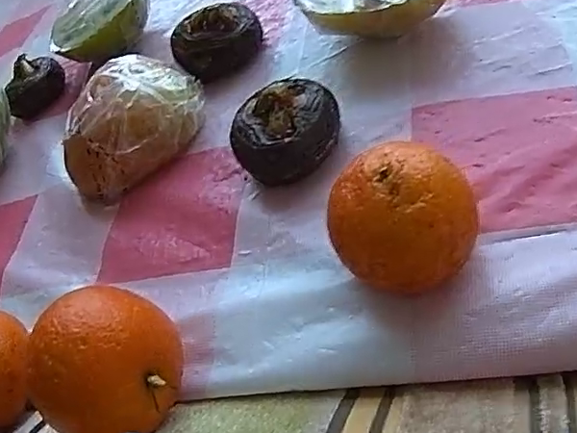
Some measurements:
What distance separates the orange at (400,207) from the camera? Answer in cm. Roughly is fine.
about 13 cm

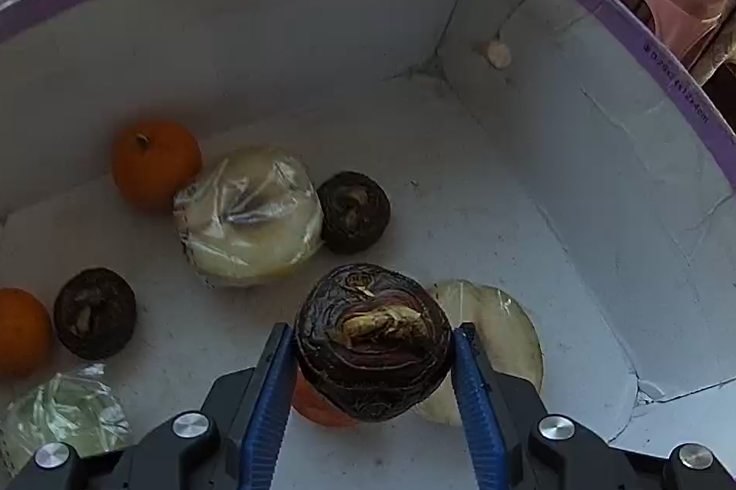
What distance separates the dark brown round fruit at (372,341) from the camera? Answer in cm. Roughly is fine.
about 11 cm

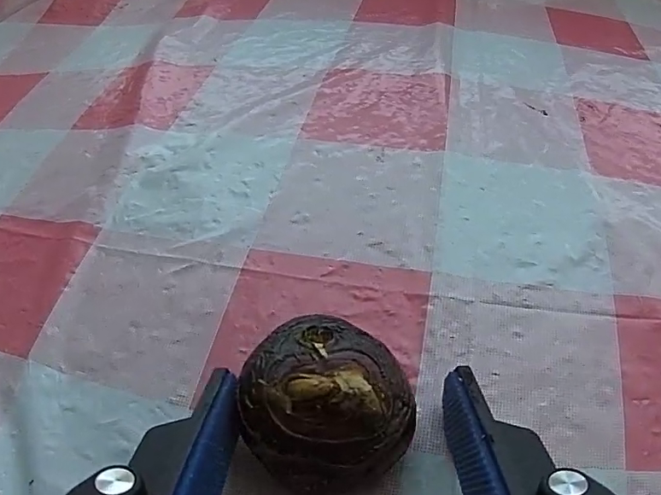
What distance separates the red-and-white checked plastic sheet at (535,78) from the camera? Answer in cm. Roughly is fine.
about 22 cm

